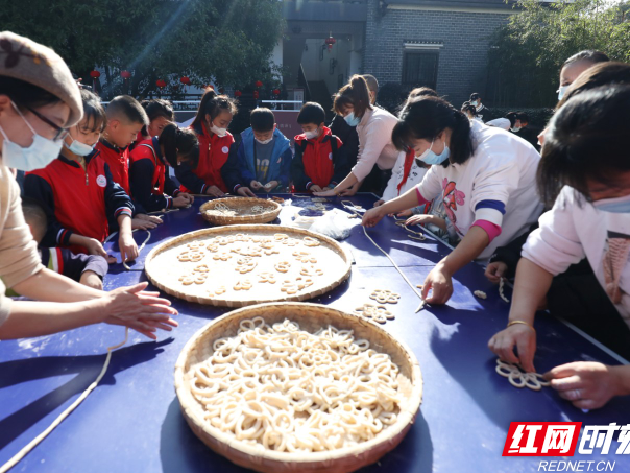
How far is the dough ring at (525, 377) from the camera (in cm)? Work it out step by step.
Edges: (495, 367), (549, 386)
True span ≈ 19.9 cm
Span in pixels = √((549 - 495)² + (386 - 367)²) = 57 px
Focal length ≈ 410 px
Depth = focal length × true span / span in pixels = 410 × 19.9 / 57 = 143.1 cm
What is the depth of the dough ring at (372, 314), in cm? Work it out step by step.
Edges: (360, 305), (393, 319)
True span ≈ 16.2 cm
Span in pixels = √((393 - 360)² + (319 - 305)²) = 36 px
Depth = focal length × true span / span in pixels = 410 × 16.2 / 36 = 184.5 cm
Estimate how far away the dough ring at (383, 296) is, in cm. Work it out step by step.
Edges: (369, 295), (399, 297)
True span ≈ 15.0 cm
Span in pixels = √((399 - 369)² + (297 - 295)²) = 30 px
Depth = focal length × true span / span in pixels = 410 × 15.0 / 30 = 205.0 cm
